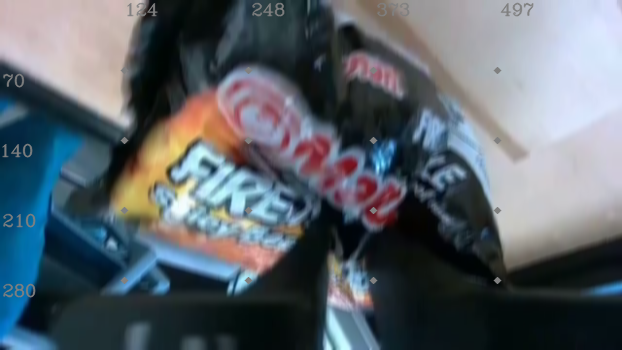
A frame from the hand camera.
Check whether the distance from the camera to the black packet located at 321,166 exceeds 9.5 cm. nope
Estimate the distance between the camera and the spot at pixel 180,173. 7.7 cm
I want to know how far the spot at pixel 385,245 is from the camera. 8.3 cm
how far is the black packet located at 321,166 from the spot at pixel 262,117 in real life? 1.8 cm
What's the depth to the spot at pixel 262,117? 7.0 cm
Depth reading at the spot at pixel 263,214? 8.5 cm
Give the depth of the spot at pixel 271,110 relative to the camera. 6.9 cm
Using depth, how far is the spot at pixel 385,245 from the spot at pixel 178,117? 6.1 cm
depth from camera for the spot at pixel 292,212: 8.5 cm
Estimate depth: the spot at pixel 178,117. 7.3 cm
